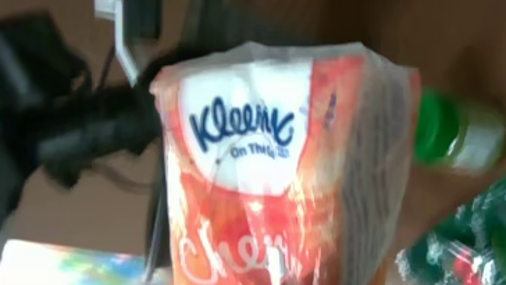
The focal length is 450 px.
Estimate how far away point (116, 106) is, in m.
0.373
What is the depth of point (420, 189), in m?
0.545
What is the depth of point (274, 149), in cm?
10.5
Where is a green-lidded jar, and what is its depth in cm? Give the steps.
Location: (460, 127)
Endpoints: (454, 169), (465, 102)
Span in the image = √((465 - 454)² + (169 - 102)²) = 68 px
Physical span ≈ 6.4 cm
Distance = focal length × physical span / span in the image = 450 × 6.4 / 68 = 42.4 cm
